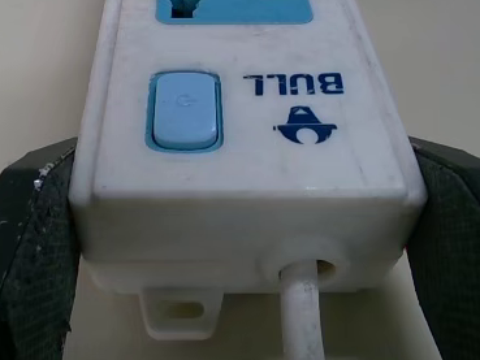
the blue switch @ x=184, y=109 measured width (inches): 0.5
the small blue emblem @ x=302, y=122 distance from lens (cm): 8.6
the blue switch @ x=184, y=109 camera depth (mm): 87
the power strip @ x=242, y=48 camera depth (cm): 10.0
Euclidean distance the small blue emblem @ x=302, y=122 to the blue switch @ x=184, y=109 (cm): 2.0
